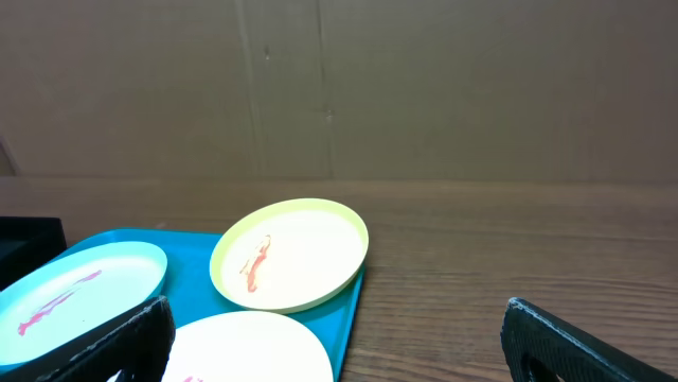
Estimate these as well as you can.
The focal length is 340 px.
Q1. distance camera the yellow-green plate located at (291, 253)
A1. 42.2 cm

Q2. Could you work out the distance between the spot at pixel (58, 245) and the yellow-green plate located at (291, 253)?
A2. 35.3 cm

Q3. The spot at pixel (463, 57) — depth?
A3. 52.6 cm

